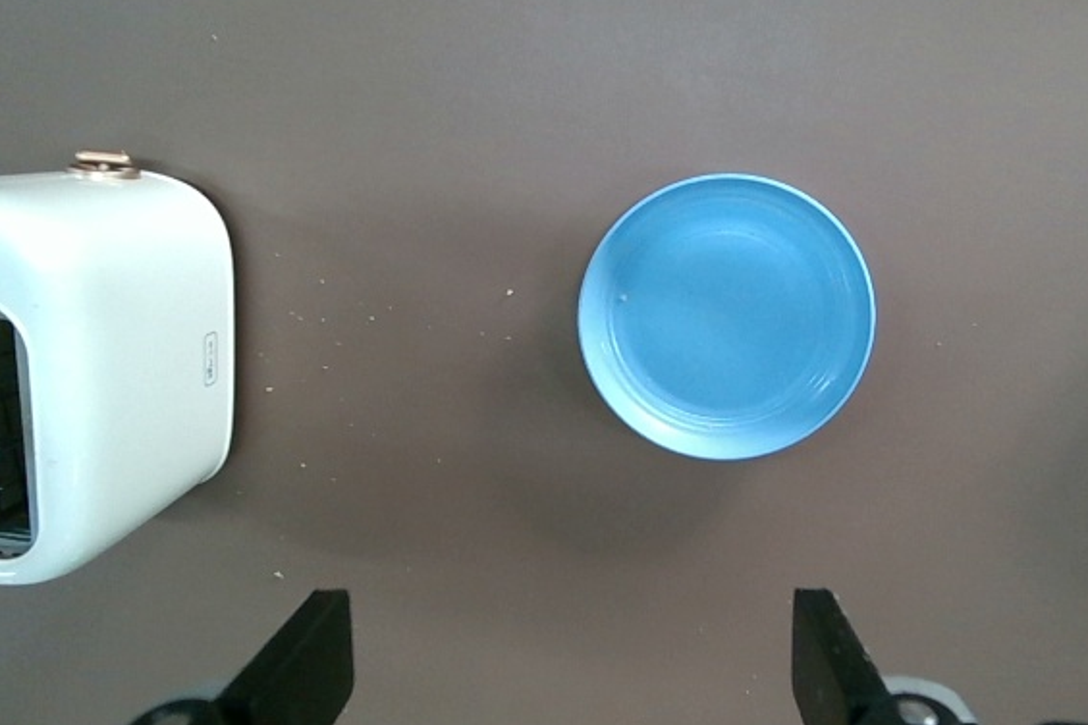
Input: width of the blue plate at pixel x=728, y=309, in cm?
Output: 19.7
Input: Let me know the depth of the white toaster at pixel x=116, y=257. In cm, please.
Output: 41.0
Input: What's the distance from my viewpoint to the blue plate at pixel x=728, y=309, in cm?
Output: 52.0
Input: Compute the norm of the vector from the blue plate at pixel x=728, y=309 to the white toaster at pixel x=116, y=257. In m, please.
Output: 0.371
